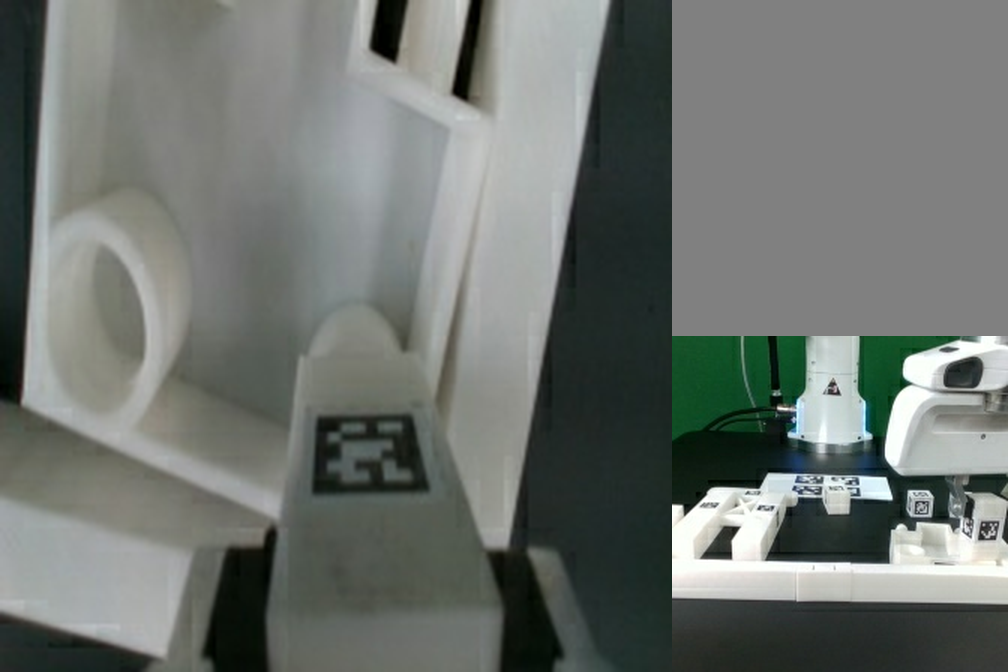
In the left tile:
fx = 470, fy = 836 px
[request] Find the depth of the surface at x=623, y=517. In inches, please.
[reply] 6.2 in
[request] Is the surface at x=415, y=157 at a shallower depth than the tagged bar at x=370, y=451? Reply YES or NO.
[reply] NO
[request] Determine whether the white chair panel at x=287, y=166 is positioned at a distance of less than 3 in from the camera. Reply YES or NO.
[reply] NO
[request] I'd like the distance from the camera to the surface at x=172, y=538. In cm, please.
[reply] 13.1 cm
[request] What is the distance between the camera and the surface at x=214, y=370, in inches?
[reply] 5.9 in
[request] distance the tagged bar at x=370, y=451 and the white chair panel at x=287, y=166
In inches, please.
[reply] 2.8 in
